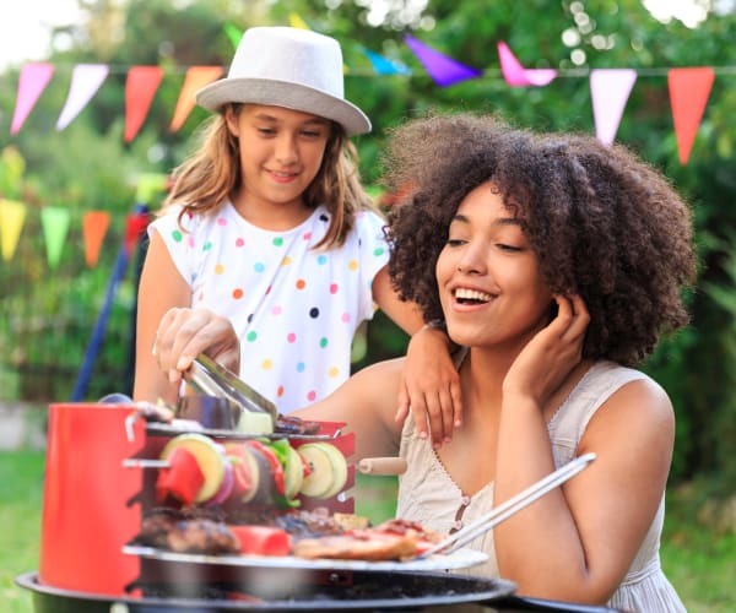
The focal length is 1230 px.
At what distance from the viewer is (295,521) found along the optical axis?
1.63 m

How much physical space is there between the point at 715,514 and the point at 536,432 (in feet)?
19.7

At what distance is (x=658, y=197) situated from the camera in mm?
2438

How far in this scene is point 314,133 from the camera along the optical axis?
3277mm

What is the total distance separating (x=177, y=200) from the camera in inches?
134

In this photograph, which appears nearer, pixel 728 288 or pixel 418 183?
pixel 418 183

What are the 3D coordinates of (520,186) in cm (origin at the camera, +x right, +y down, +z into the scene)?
(28, -22, 225)

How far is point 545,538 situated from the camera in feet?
6.29

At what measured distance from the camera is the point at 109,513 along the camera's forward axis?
4.91ft

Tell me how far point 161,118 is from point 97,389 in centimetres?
958

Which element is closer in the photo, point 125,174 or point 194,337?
point 194,337

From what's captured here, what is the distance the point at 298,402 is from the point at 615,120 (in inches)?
80.0

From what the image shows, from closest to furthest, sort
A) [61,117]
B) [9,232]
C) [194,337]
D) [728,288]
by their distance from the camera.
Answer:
[194,337], [61,117], [9,232], [728,288]

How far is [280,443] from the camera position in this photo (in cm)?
175

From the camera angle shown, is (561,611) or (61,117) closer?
(561,611)

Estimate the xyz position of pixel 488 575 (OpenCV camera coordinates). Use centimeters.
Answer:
(21, 48, 217)

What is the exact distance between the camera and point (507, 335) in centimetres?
231

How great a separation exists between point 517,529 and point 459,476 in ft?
1.53

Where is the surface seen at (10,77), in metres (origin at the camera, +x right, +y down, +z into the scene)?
(-5.20, -3.32, 17.86)

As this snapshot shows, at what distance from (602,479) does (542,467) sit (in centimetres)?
10

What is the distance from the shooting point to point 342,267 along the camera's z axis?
3.31m

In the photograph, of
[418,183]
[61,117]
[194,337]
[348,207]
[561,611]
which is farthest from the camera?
[61,117]

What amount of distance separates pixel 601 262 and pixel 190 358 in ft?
2.60
